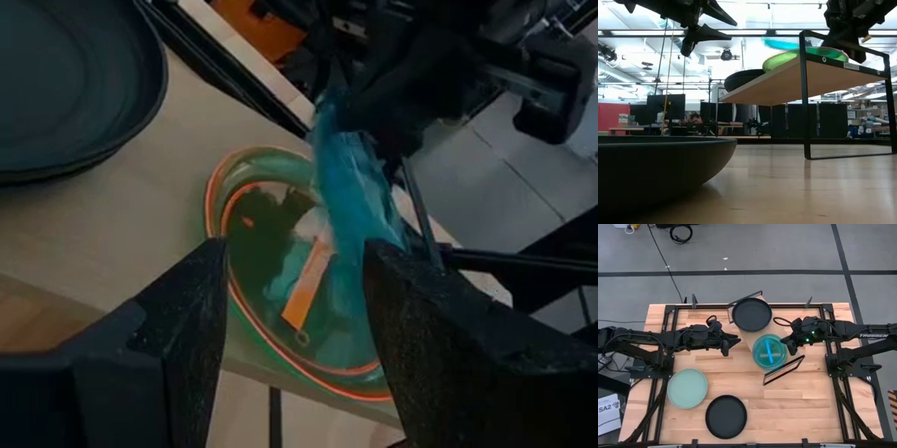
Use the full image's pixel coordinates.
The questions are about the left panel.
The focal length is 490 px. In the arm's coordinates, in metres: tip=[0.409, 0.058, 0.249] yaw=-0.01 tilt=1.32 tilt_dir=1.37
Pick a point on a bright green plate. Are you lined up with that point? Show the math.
Bright green plate: pixel (293, 274)
Spot straight below the gripper: (113, 430)
Gap right in the picture ≈ 0.076 m
Gap up in the picture ≈ 0.102 m
Picture right, in the arm's axes = (cos(yaw), sin(yaw)) = (cos(-0.01), sin(-0.01)) = (1.000, -0.010)
Picture up, in the arm's axes = (-sin(yaw), cos(yaw)) = (0.010, 1.000)
Move = gap right · picture right + gap up · picture up = 0.076 · (1.000, -0.010) + 0.102 · (0.010, 1.000) = (0.077, 0.101) m
Target = tip + move = (0.409, 0.058) + (0.077, 0.101) = (0.486, 0.159) m
Length of the move = √(0.077² + 0.101²) = 0.127 m
Lined up (within 0.02 m)? 0.127 ≥ 0.02, so no
